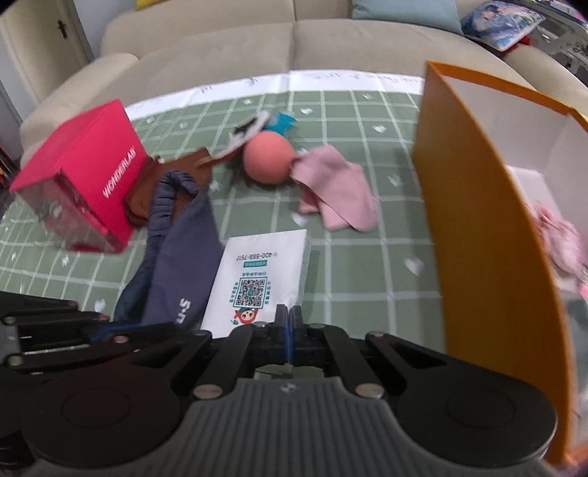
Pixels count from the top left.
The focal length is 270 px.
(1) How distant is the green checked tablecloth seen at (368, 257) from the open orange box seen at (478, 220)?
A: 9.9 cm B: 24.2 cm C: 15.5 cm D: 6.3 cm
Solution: A
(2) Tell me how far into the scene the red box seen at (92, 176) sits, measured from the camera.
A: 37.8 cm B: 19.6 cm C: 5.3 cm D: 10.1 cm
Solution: B
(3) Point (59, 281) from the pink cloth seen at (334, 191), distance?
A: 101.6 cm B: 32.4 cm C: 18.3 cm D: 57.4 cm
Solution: B
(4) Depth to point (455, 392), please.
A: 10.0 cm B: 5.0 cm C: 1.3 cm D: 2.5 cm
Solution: B
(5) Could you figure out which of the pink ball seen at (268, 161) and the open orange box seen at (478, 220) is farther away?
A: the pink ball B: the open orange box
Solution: A
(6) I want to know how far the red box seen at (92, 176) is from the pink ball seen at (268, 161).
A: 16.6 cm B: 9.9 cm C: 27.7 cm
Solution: A
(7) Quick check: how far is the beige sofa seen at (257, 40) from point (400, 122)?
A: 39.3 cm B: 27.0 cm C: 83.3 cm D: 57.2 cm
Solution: D
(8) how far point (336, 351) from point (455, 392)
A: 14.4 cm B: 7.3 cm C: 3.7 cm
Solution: C
